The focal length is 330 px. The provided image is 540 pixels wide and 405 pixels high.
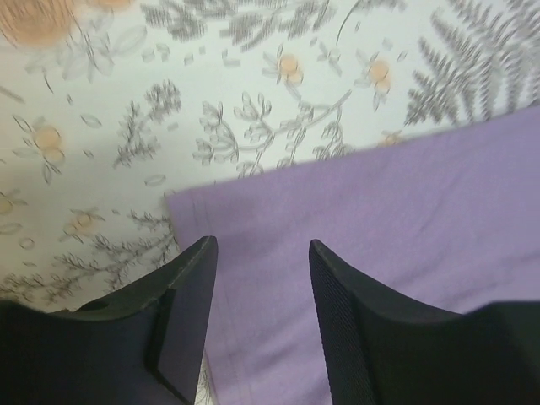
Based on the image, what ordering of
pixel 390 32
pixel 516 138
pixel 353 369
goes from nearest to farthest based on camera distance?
pixel 353 369 < pixel 390 32 < pixel 516 138

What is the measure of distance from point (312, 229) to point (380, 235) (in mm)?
47

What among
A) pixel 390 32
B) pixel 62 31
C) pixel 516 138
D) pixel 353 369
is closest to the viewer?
pixel 353 369

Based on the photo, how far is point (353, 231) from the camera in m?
0.211

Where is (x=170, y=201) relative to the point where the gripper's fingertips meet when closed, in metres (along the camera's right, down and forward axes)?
(-0.051, -0.020, 0.039)

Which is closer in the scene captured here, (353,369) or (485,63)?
(353,369)

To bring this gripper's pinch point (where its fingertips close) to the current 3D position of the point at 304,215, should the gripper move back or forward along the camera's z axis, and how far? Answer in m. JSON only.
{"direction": "forward", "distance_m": 0.055}

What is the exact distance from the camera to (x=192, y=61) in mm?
183

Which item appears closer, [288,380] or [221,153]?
[221,153]

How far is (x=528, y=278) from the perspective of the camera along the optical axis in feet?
0.787

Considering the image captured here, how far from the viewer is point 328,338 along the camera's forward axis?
0.337ft

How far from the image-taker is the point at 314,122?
0.200m

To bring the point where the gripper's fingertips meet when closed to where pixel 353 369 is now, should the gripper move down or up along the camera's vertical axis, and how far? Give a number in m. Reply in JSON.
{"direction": "down", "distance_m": 0.019}

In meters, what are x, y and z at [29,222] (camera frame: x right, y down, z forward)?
(-0.125, 0.009, 0.175)

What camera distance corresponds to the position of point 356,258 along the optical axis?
213 mm

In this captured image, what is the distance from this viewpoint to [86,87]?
0.572 feet

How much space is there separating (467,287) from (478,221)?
0.047 metres

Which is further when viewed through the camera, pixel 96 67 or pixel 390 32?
pixel 390 32

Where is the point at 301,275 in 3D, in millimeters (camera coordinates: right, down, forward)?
(24, 44, 207)

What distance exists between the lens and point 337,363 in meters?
0.090

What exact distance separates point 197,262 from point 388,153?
0.499 ft

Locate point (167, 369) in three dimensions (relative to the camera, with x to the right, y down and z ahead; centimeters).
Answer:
(-2.3, 3.9, 7.8)

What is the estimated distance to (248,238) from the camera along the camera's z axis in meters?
0.199

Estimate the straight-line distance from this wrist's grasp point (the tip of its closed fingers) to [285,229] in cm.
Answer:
5.5

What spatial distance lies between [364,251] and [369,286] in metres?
0.130

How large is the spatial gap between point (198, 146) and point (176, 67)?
0.045 metres

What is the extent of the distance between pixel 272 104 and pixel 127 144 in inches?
3.33
